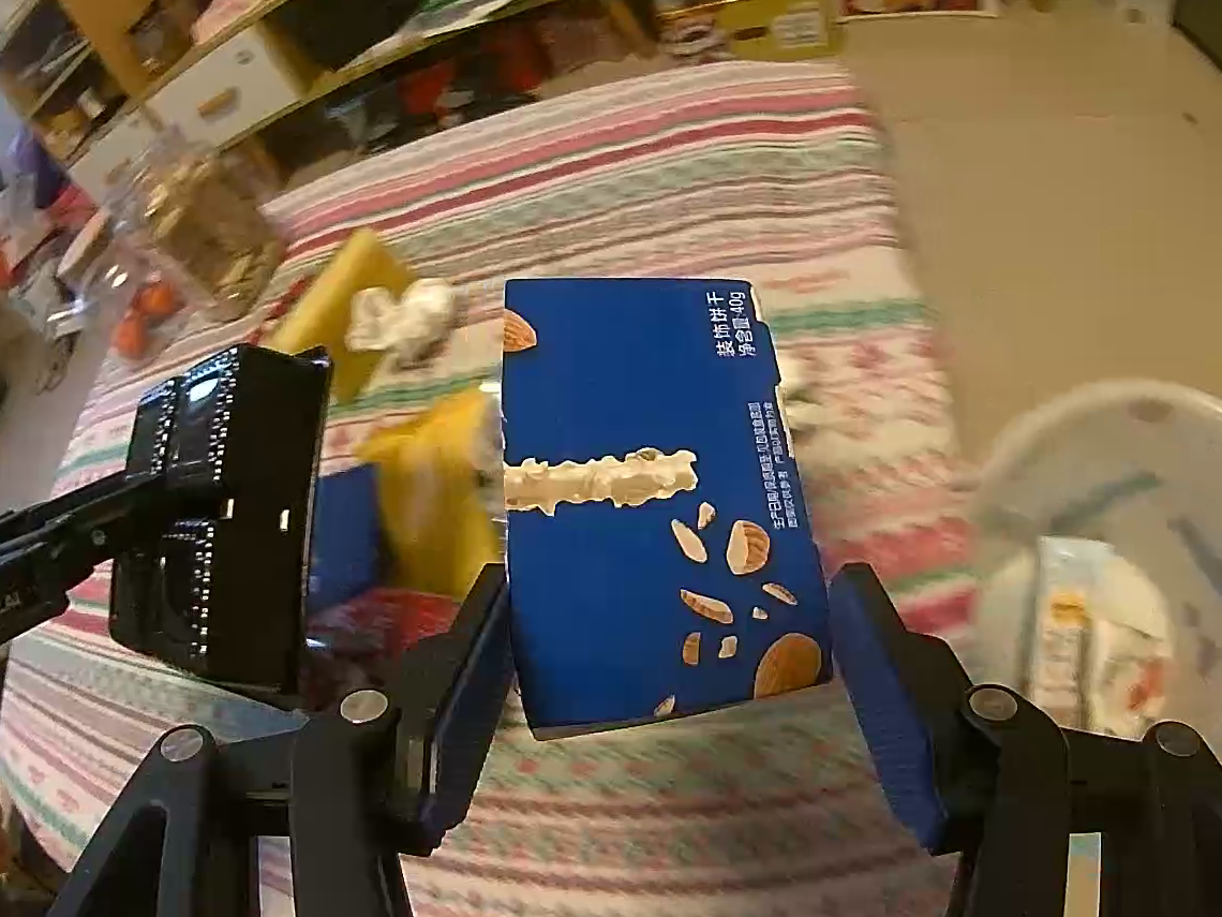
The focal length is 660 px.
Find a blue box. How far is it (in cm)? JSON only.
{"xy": [643, 513], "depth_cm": 11.7}
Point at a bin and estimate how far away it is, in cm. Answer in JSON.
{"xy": [1211, 513], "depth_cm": 25.8}
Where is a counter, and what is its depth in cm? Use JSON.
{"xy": [675, 867], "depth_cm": 18.5}
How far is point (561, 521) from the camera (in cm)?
11.4
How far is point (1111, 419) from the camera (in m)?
0.257
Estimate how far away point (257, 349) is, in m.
0.165
